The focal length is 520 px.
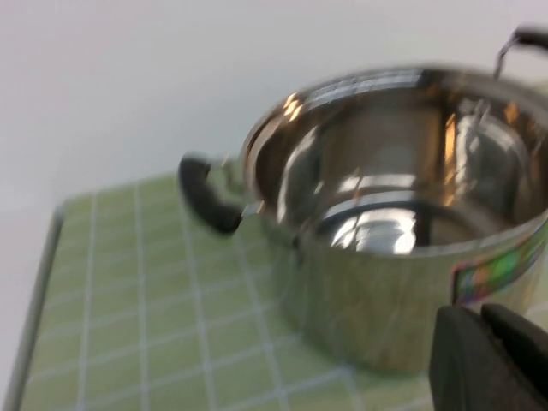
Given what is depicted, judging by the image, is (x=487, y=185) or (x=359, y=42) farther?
(x=359, y=42)

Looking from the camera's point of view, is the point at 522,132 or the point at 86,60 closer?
the point at 522,132

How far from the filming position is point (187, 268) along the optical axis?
52.2 centimetres

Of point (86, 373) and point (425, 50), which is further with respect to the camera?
point (425, 50)

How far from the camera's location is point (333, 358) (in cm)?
40.3

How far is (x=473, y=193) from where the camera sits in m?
0.463

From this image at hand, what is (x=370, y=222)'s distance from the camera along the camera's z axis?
1.632 feet

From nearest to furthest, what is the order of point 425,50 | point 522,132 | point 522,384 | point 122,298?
point 522,384 → point 522,132 → point 122,298 → point 425,50

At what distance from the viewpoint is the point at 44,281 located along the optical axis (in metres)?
0.547

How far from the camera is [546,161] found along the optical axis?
0.372 metres

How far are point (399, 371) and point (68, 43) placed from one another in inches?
17.89

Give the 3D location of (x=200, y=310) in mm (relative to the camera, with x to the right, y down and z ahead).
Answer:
(-63, 90, 472)

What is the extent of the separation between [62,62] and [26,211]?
204mm

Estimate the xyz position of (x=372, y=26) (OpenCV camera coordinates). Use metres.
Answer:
(0.116, -0.212, 0.594)

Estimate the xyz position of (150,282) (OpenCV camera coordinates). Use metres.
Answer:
(-0.119, 0.070, 0.512)

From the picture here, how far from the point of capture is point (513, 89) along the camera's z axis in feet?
1.345

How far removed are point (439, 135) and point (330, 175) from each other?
104 millimetres

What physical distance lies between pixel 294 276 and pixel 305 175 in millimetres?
137

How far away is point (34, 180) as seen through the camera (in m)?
0.636

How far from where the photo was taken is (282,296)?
424 millimetres

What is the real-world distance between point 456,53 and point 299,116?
29.4cm

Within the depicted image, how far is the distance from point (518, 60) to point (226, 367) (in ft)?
1.740

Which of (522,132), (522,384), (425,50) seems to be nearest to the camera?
(522,384)
